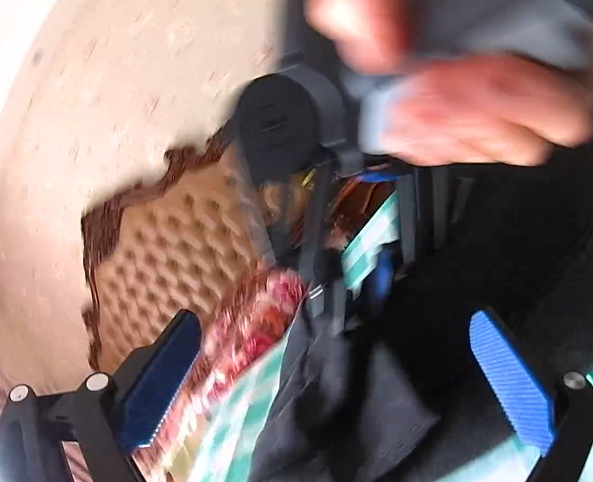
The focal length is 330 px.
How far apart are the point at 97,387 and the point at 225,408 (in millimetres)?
498

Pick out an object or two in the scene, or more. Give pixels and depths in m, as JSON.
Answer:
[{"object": "tufted headboard", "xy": [179, 253], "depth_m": 1.606}]

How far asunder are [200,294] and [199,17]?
4.685 ft

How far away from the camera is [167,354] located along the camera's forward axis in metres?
0.091

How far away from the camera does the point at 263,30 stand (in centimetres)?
134.7

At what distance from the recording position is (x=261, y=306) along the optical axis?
0.926 m

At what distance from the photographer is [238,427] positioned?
0.375 m

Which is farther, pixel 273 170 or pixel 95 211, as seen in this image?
pixel 95 211

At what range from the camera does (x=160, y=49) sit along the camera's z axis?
1.412 meters

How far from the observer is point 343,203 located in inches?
42.27

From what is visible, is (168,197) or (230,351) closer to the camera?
(230,351)

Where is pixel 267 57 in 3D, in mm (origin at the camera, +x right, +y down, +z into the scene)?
(-159, -860, 1387)

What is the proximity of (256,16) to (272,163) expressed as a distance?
1.608 m

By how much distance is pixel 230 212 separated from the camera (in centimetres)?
151.4

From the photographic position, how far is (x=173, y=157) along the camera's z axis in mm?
1509

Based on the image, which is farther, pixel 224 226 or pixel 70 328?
pixel 70 328

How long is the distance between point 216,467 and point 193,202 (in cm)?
133.4

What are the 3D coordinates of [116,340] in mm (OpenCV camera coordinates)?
(-1172, 649, 1832)
